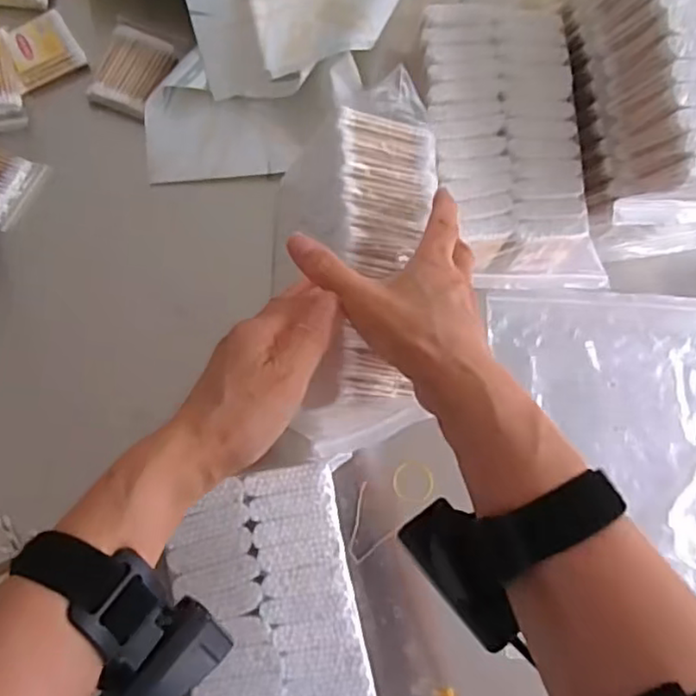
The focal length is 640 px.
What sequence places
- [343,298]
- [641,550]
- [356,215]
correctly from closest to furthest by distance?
[641,550] → [343,298] → [356,215]

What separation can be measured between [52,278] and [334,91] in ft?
1.214

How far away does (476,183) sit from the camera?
485 millimetres

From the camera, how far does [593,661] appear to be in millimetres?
265

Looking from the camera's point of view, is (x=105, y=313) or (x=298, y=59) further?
(x=105, y=313)

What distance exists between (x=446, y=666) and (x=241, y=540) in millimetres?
186

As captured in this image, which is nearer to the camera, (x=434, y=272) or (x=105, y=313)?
(x=434, y=272)

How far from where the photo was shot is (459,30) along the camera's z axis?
1.658 feet

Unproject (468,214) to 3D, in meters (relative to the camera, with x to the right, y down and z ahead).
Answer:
(0.086, -0.098, 0.479)

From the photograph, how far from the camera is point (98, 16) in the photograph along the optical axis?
56.6 centimetres

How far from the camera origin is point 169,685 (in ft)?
0.926

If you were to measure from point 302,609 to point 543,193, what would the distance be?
0.337m

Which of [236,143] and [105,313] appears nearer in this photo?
[236,143]

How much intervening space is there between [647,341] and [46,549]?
484 millimetres

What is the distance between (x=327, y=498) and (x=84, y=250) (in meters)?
0.430

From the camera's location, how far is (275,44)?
488 millimetres

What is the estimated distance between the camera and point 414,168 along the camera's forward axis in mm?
439

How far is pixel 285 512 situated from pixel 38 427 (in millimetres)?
395

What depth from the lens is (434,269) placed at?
352mm

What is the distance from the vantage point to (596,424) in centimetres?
54.3

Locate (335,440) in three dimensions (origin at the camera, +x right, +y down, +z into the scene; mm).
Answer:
(-11, 70, 491)

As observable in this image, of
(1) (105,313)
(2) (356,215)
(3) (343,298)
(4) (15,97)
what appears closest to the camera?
(3) (343,298)

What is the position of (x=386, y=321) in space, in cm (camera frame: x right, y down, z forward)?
(1.8, -1.4, 32.5)
